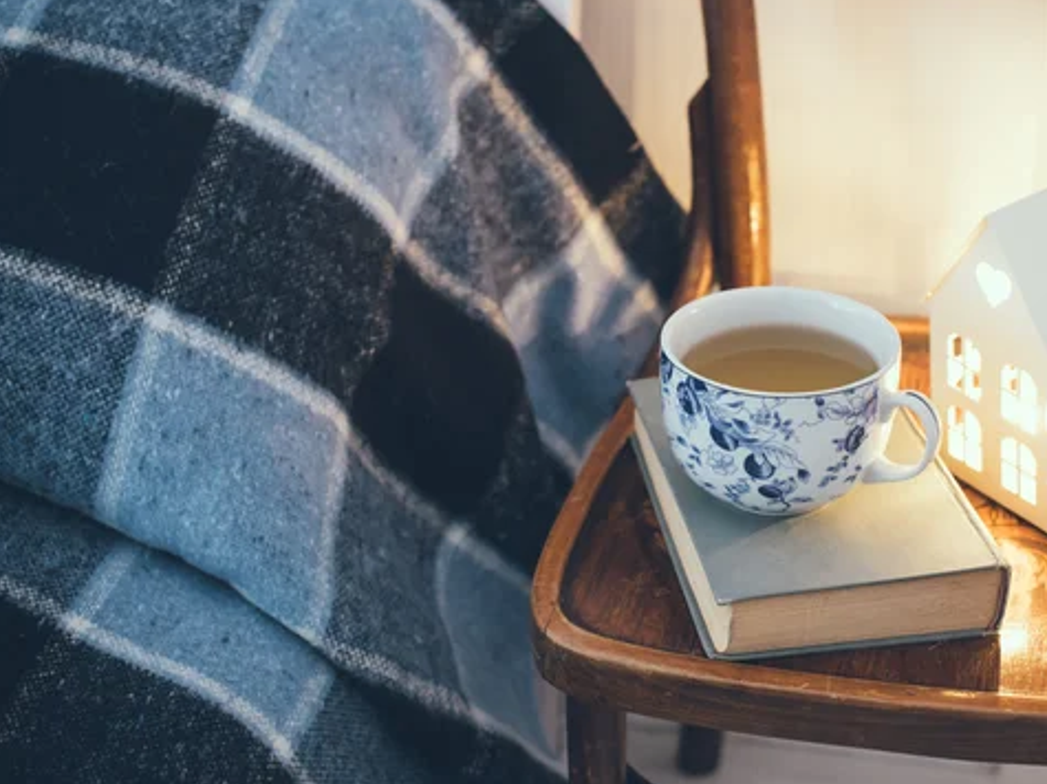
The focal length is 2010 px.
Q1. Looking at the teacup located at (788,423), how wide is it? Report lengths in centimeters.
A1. 11.5 cm.

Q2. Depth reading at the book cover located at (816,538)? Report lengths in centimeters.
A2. 82.7 cm.

